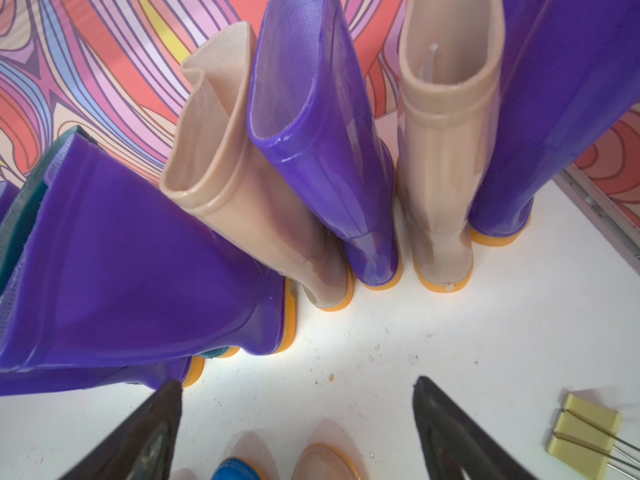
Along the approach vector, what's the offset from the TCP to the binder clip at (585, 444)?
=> 6.4 cm
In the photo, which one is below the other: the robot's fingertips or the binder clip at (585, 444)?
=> the binder clip at (585, 444)
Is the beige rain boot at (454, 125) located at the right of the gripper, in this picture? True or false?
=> true
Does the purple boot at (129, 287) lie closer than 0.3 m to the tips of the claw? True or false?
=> true
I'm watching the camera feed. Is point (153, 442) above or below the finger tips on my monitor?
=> below
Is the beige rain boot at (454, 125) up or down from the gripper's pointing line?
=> up
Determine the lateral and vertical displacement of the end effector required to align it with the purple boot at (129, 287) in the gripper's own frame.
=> 12.1 cm to the left and 2.5 cm down
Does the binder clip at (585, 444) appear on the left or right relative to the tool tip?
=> right
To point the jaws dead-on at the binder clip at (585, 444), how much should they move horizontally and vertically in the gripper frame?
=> 22.9 cm to the right and 14.5 cm down
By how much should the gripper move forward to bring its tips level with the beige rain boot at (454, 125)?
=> 5.7 cm
